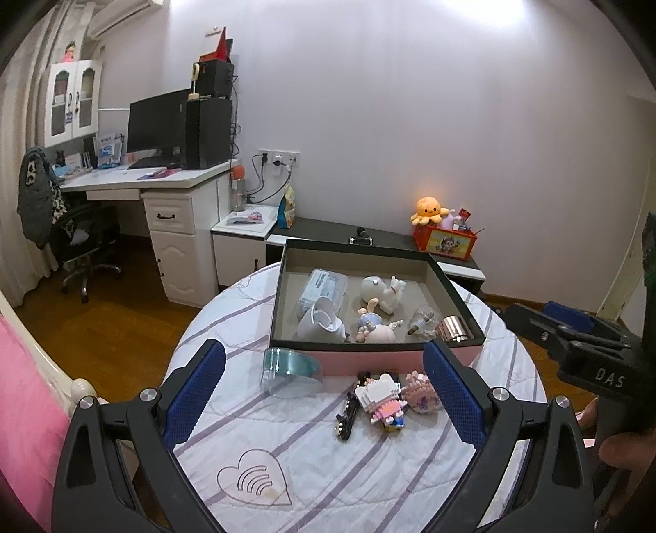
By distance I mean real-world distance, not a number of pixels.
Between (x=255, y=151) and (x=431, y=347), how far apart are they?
1.490m

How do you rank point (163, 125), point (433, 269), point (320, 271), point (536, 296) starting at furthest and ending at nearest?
point (536, 296)
point (163, 125)
point (433, 269)
point (320, 271)

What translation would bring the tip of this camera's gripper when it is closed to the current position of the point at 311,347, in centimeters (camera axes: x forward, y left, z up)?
(12.7, 1.1, -4.6)

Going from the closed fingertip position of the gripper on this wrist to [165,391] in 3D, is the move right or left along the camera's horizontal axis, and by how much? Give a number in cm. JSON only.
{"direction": "left", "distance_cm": 5.3}

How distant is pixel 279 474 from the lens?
0.173 meters

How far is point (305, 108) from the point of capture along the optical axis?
45.93 inches

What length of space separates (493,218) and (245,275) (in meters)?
1.565

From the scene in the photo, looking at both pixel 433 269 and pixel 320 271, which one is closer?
pixel 320 271

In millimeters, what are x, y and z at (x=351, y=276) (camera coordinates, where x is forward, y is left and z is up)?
(461, -54, -13)

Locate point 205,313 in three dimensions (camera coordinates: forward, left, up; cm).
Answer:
(34.2, 17.3, -6.4)

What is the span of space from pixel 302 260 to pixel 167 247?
966 mm

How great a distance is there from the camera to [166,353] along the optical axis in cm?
101.0

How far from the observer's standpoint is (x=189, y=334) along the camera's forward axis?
30.4cm

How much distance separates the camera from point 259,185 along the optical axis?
1.417m

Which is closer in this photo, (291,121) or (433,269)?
(433,269)

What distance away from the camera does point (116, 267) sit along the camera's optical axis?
52.67 inches

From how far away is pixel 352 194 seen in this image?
55.30 inches

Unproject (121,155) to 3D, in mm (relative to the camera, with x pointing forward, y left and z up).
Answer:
(1317, 1528, 874)

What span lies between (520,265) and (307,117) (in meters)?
1.794

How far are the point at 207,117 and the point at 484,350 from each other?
1.330 m

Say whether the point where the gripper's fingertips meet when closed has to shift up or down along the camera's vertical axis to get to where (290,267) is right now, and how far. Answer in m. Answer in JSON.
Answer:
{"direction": "up", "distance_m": 0.038}

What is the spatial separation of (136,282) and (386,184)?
171.5 cm

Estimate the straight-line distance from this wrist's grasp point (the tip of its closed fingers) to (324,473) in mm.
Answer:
164

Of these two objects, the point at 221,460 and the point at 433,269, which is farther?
the point at 433,269

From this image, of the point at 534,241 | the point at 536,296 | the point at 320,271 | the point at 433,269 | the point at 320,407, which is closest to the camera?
the point at 320,407

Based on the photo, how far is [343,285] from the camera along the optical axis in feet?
1.262

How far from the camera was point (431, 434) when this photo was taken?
0.220 metres
